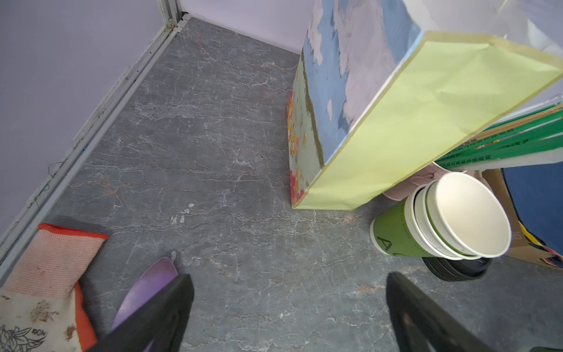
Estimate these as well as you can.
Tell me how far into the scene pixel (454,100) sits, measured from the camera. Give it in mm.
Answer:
138 mm
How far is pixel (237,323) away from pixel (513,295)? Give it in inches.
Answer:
18.6 in
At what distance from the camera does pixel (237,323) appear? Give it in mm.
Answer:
249 mm
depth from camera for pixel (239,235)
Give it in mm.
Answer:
292 mm
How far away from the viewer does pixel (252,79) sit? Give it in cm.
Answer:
42.6 cm
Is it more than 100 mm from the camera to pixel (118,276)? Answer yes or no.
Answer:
yes
